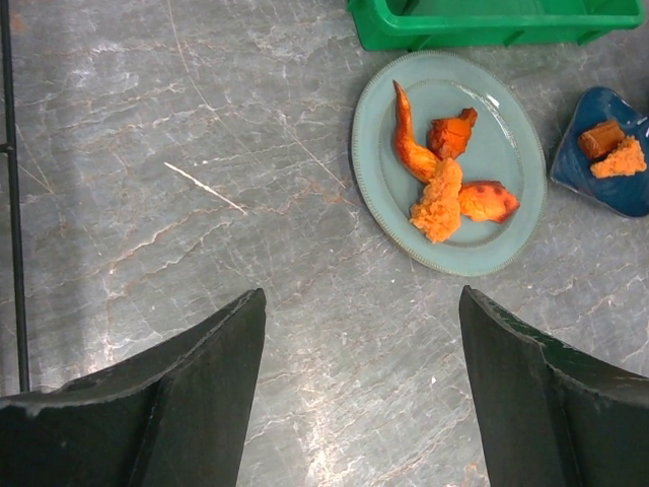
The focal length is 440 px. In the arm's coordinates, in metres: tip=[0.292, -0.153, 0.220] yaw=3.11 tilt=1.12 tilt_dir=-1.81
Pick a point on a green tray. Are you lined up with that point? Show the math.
Green tray: at (399, 24)
Spot straight below the gripper: (256, 320)
Offset right in the image: about 0.092 m
Offset up in the image: about 0.238 m
Image right, in the arm's axes = (cos(yaw), sin(yaw)) = (cos(3.11), sin(3.11)) = (-1.000, 0.032)
Image up, in the arm's axes = (-sin(yaw), cos(yaw)) = (-0.032, -1.000)
Move = offset right * image right + offset up * image up = 0.092 * (-1.000, 0.032) + 0.238 * (-0.032, -1.000) = (-0.100, -0.235) m
New position = tip + move = (0.292, -0.153) + (-0.100, -0.235) = (0.192, -0.388) m
Distance to move = sqrt((-0.100)^2 + (-0.235)^2) = 0.255 m
Lined up (within 0.02 m)? 0.255 >= 0.02, so no
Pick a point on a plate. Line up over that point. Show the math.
Plate: at (446, 83)
Spot straight below the gripper: (256, 320)
Offset right in the image: about 0.171 m
Offset up in the image: about 0.233 m
Image right, in the arm's axes = (cos(yaw), sin(yaw)) = (cos(3.11), sin(3.11)) = (-1.000, 0.032)
Image up, in the arm's axes = (-sin(yaw), cos(yaw)) = (-0.032, -1.000)
Move = offset right * image right + offset up * image up = 0.171 * (-1.000, 0.032) + 0.233 * (-0.032, -1.000) = (-0.178, -0.228) m
New position = tip + move = (0.292, -0.153) + (-0.178, -0.228) = (0.114, -0.381) m
Distance to move = sqrt((-0.178)^2 + (-0.228)^2) = 0.289 m
Lined up before the move (within 0.02 m)? 0.289 >= 0.02, so no
